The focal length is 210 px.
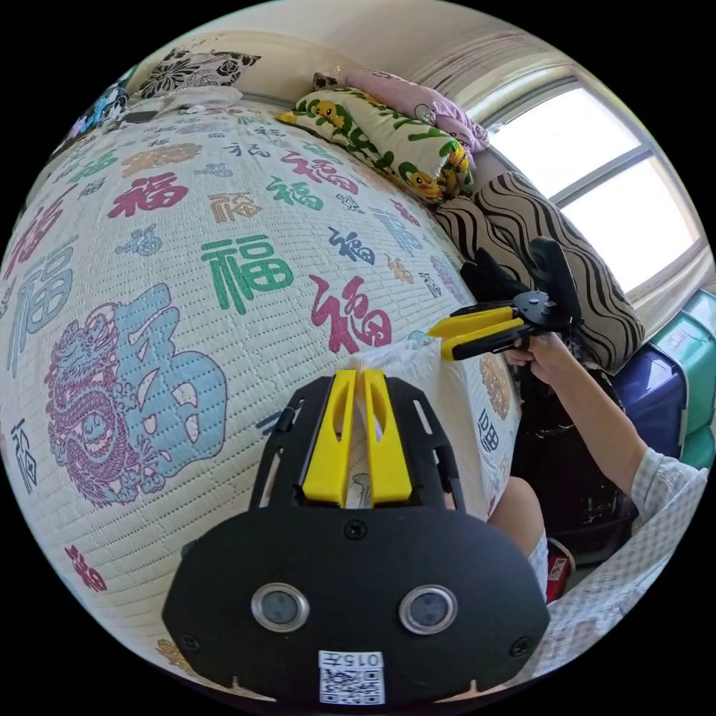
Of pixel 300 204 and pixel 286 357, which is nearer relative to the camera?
pixel 286 357

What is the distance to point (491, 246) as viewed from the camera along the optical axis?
0.681 m

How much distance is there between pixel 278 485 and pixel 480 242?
98.9 cm

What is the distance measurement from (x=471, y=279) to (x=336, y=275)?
21.25 inches

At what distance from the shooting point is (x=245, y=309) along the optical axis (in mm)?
167

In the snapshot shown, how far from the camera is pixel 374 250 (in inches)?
12.56

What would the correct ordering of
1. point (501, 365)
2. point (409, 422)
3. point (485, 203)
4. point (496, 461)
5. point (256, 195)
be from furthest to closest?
point (485, 203) → point (501, 365) → point (496, 461) → point (256, 195) → point (409, 422)

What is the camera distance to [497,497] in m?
0.293

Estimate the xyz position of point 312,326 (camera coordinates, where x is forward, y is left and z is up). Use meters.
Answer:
(0.201, 0.048, 0.038)

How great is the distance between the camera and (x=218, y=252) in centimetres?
16.7

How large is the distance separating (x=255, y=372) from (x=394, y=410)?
12.0cm

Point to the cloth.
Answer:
(419,362)

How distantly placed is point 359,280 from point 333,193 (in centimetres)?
23.7

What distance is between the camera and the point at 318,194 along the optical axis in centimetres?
29.9

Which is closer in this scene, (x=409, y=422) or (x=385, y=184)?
(x=409, y=422)

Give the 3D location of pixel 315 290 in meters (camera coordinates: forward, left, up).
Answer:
(0.218, 0.050, 0.082)

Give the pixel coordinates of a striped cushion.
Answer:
(597,304)

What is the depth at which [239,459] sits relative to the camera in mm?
127

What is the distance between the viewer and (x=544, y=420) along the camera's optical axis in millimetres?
544
